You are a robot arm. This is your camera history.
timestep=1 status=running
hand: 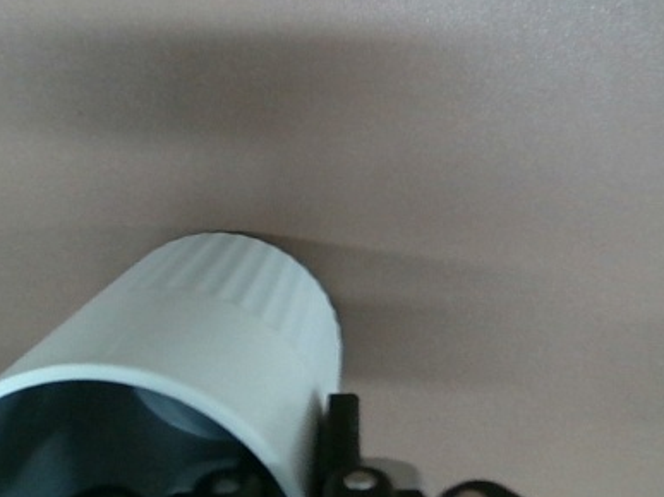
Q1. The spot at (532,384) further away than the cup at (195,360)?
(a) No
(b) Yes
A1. b

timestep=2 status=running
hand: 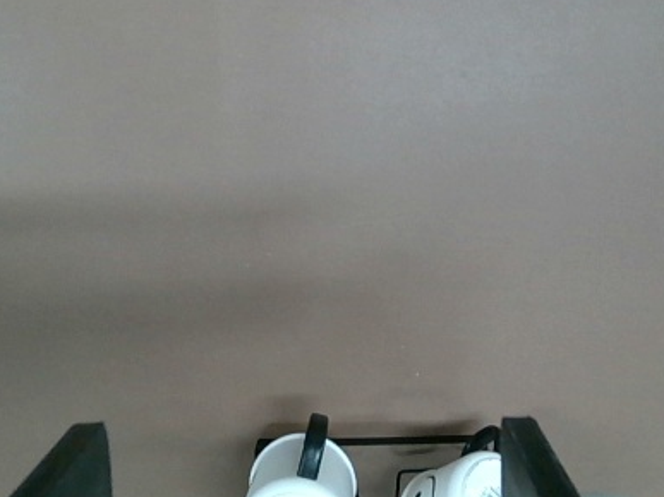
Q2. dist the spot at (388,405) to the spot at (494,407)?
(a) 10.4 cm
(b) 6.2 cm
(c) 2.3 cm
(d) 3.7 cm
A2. a

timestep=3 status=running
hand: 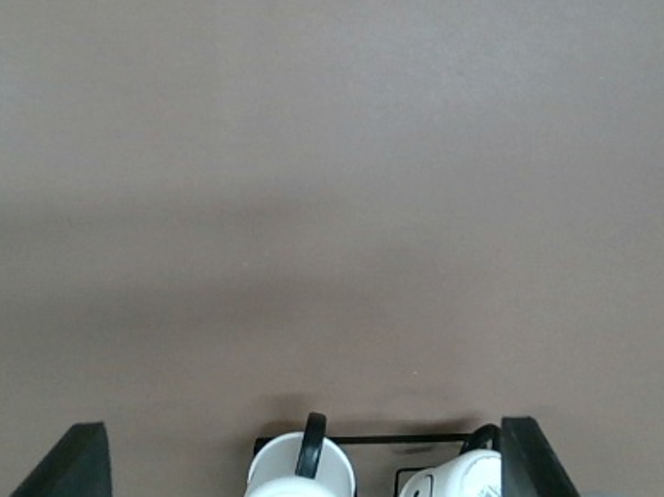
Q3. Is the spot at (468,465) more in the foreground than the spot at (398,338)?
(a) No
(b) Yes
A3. b

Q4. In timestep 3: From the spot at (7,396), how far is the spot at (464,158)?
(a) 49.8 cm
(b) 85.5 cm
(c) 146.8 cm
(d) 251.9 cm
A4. a

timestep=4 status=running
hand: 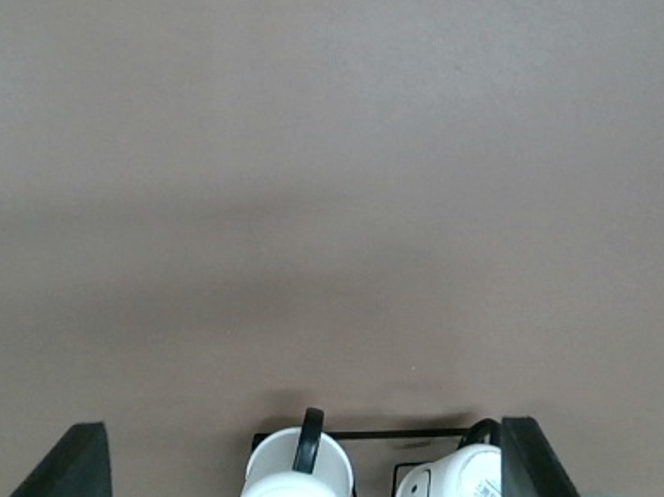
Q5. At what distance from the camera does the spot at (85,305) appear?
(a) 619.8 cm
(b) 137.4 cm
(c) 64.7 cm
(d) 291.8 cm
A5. c

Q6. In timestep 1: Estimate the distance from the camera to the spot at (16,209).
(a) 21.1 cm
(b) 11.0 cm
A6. a

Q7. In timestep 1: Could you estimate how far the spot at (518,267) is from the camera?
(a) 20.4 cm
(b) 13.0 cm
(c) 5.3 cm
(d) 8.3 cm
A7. a

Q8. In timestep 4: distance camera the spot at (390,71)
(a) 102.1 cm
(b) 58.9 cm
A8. b

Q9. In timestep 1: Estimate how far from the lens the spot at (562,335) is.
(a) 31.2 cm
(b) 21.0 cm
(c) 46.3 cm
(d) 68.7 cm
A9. b

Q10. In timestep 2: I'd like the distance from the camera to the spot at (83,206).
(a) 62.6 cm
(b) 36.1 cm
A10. a

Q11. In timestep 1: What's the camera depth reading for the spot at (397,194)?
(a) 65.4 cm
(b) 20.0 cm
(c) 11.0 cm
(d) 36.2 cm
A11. b

